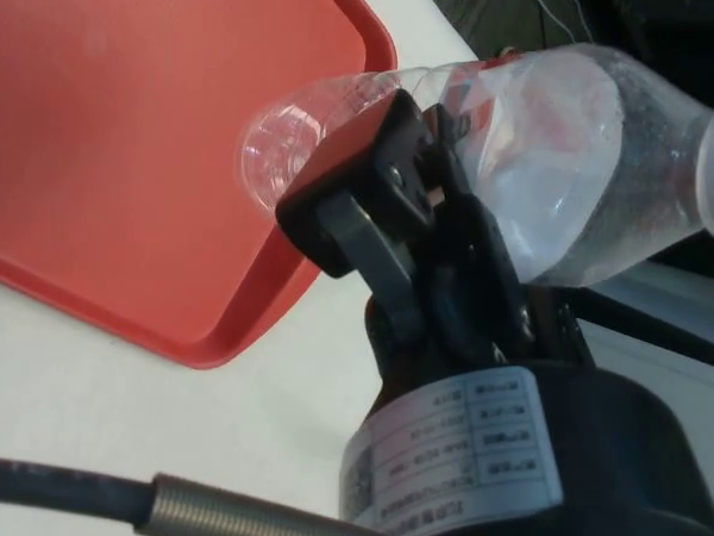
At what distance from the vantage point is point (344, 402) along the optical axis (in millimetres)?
586

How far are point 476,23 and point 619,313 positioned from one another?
2.664 feet

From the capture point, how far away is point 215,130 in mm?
440

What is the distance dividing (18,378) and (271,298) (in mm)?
155

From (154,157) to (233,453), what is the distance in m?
0.22

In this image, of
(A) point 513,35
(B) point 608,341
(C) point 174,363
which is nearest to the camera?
(C) point 174,363

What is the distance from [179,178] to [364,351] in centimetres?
22.7

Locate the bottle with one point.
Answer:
[557, 155]

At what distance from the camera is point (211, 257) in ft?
1.51

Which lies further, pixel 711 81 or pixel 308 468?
pixel 711 81

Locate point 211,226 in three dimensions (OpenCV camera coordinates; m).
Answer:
(-0.092, -0.026, 0.455)

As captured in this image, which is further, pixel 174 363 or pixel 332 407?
pixel 332 407

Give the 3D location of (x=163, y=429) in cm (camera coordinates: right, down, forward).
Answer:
(-12.6, 10.5, 47.3)

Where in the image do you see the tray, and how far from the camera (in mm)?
(117, 118), 397 mm

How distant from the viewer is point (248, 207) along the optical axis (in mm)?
470

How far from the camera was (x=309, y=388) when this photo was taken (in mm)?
556

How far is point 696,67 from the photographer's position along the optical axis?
1733 millimetres

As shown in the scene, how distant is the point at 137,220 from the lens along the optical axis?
420 millimetres

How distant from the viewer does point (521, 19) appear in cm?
183.2
